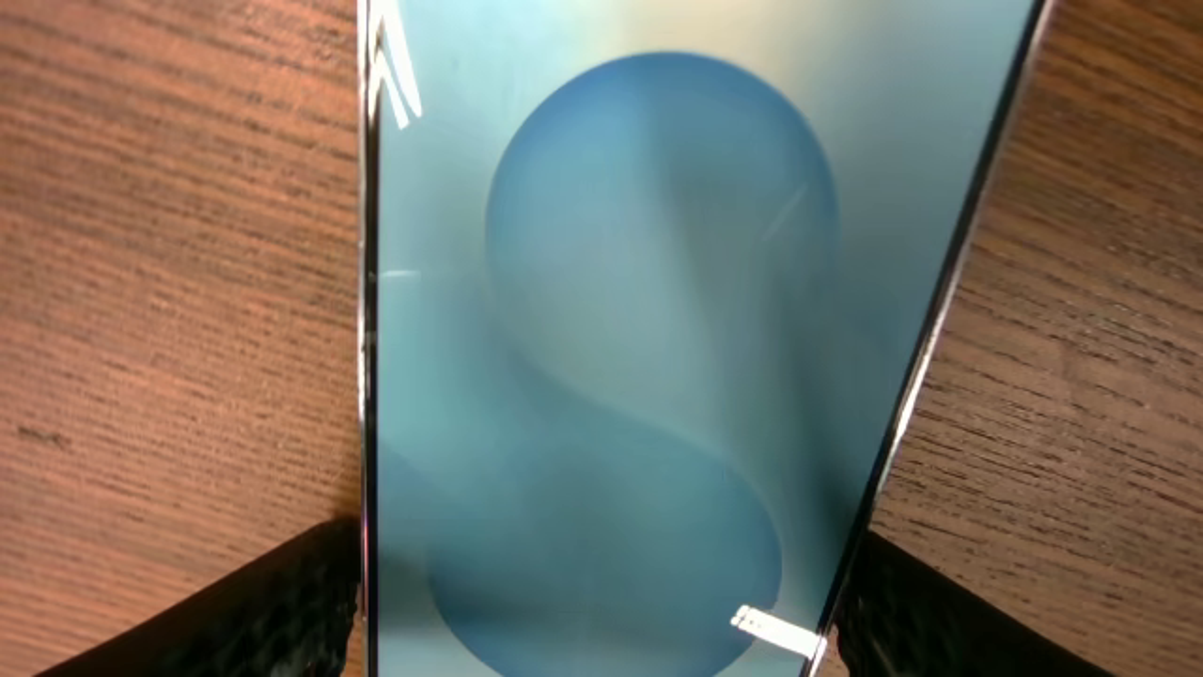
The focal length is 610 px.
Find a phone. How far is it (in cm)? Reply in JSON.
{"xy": [673, 175], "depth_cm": 7.2}
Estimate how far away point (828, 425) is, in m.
0.08
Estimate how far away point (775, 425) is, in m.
0.08
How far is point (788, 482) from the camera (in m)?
0.09
